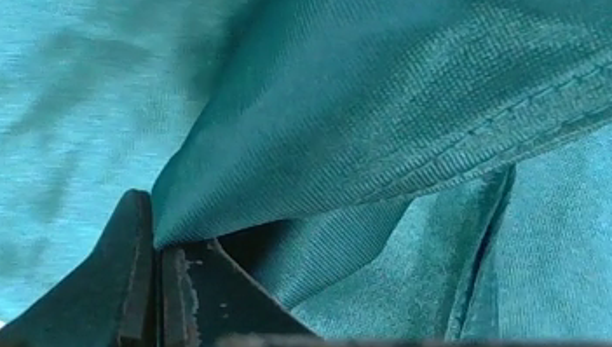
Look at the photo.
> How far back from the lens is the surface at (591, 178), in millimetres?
About 185 mm.
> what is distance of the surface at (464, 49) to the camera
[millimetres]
About 117 mm.
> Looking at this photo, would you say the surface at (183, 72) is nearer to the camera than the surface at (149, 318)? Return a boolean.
False
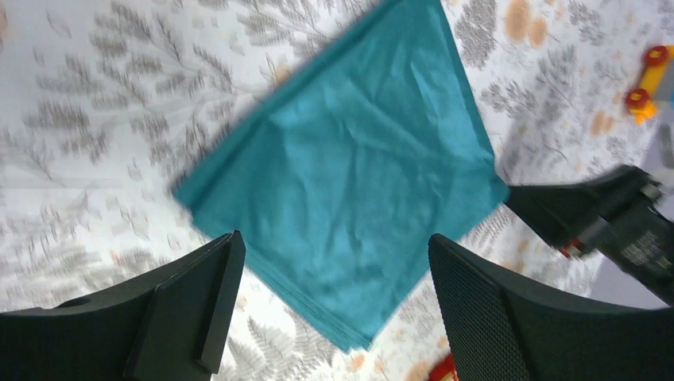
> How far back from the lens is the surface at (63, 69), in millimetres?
About 163 mm.
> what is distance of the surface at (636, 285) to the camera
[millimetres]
About 669 mm.
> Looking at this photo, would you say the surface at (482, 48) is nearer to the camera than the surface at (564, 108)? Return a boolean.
True
